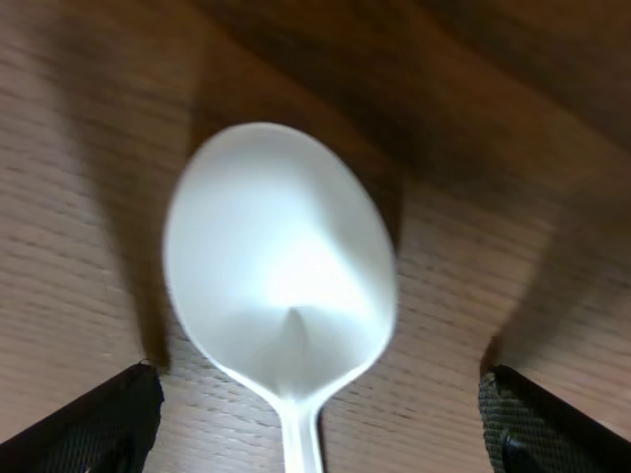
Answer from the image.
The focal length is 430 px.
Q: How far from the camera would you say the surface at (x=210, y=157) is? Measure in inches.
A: Roughly 2.5 inches.
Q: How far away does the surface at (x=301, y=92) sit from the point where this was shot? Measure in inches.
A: Roughly 2.6 inches.
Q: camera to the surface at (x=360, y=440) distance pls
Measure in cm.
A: Roughly 11.6 centimeters.
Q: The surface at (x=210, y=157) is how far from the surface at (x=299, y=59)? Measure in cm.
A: Roughly 1.9 centimeters.
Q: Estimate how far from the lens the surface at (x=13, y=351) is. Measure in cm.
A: Roughly 9.7 centimeters.
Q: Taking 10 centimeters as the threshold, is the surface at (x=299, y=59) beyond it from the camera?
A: No.
